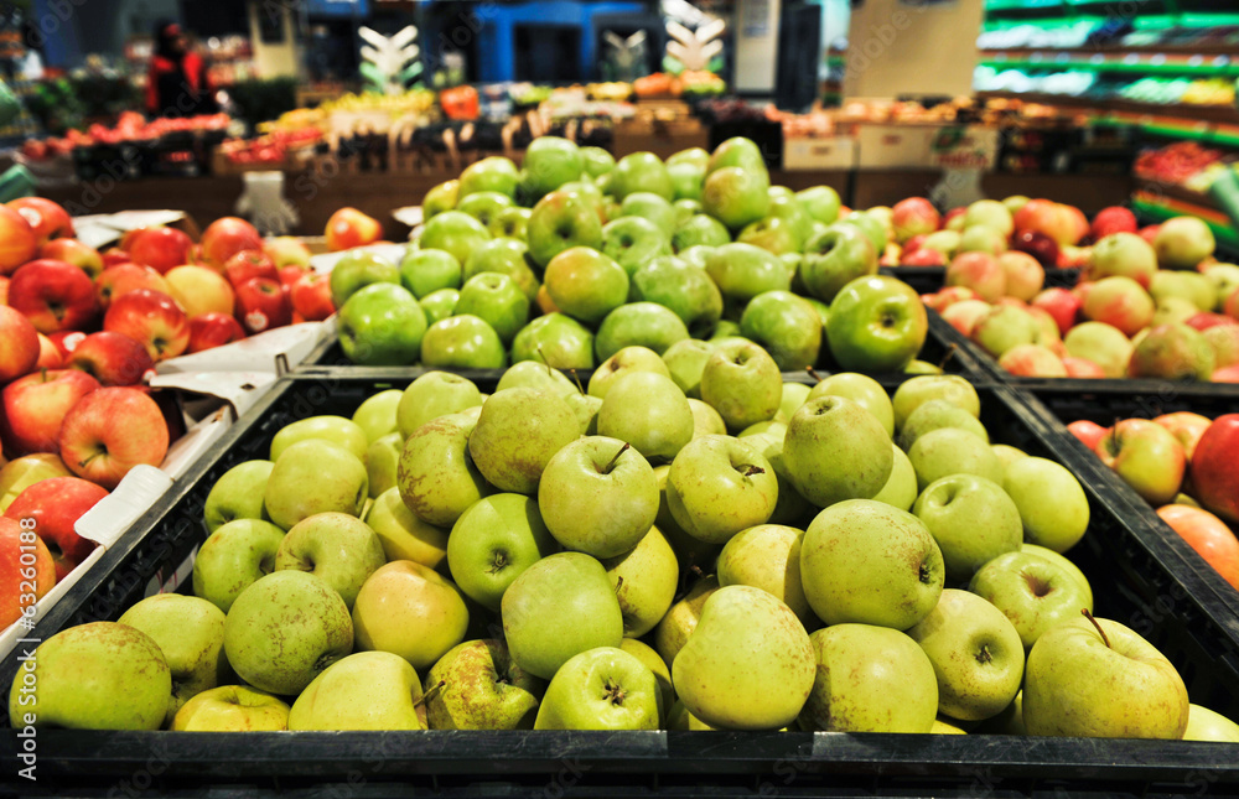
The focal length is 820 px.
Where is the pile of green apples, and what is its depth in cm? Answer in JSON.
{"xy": [628, 265], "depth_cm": 71.0}
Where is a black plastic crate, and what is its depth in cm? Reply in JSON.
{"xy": [933, 353], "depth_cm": 73.9}
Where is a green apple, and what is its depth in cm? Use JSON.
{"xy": [1102, 685], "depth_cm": 38.0}
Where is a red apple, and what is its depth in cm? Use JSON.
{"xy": [113, 435], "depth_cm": 57.2}
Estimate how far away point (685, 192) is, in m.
0.885
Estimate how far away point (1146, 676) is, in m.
0.380
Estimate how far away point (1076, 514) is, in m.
0.505
